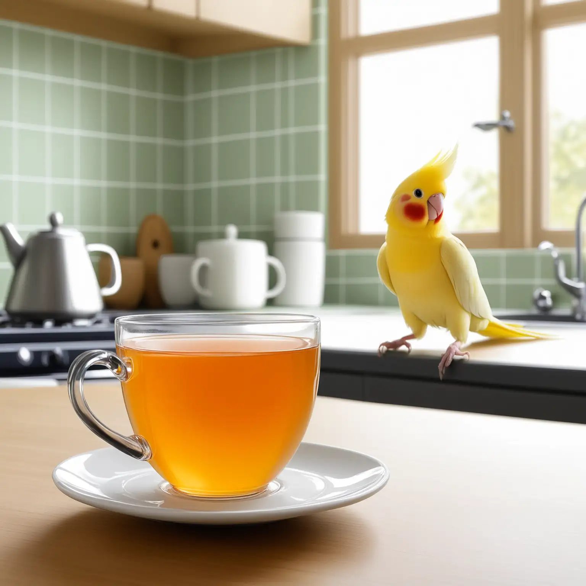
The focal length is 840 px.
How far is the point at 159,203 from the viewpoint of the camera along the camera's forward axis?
3053 mm

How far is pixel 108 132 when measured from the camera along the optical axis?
2865 millimetres

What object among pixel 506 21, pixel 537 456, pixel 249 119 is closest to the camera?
pixel 537 456

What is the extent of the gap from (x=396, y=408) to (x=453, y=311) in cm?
61

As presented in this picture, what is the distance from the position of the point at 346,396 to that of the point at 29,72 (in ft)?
5.39

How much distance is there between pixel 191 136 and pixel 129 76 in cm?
33

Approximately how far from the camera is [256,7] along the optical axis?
8.59 ft

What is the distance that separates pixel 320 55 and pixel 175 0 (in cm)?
56

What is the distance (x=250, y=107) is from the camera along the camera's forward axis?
2.96 meters

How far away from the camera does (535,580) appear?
33 centimetres

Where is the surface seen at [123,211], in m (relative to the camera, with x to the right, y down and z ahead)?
(-0.59, -0.28, 2.93)

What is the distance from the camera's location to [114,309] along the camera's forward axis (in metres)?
2.73

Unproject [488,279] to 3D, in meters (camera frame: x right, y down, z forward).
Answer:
(0.57, -0.04, 2.47)

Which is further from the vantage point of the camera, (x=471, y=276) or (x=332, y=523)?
(x=471, y=276)

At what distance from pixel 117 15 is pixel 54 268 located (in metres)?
0.98

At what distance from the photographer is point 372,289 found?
107 inches

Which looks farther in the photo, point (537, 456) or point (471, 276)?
point (471, 276)

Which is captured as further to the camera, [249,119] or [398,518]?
[249,119]

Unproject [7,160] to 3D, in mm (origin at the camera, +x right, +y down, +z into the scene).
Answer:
(-879, -408, 2602)

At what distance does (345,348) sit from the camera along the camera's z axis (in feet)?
5.20

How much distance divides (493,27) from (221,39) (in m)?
0.97

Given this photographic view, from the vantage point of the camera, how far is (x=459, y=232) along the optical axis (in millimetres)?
2596

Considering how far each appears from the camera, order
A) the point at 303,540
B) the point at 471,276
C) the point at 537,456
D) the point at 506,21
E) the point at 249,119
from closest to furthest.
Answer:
the point at 303,540 < the point at 537,456 < the point at 471,276 < the point at 506,21 < the point at 249,119
